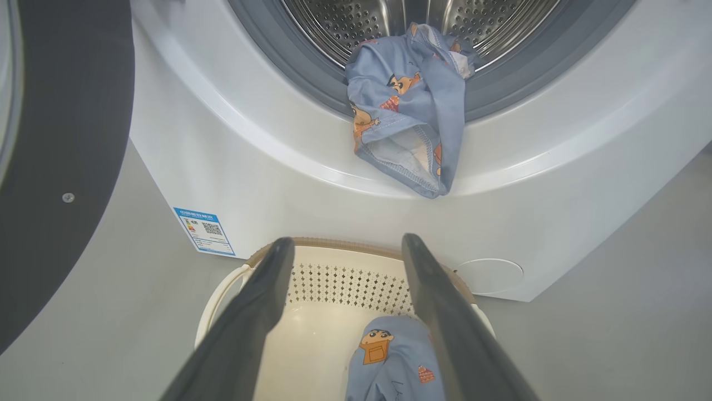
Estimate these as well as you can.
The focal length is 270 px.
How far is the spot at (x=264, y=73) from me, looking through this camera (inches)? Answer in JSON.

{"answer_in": 10.7}

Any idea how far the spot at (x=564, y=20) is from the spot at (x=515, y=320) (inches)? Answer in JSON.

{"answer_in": 17.6}

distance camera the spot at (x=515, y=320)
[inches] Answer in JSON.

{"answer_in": 18.1}

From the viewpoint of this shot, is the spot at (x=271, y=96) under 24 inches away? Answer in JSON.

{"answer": true}

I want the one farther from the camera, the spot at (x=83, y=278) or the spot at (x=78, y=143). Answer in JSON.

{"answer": "spot at (x=83, y=278)"}

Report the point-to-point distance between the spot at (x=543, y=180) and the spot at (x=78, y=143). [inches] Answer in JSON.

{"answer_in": 16.3}

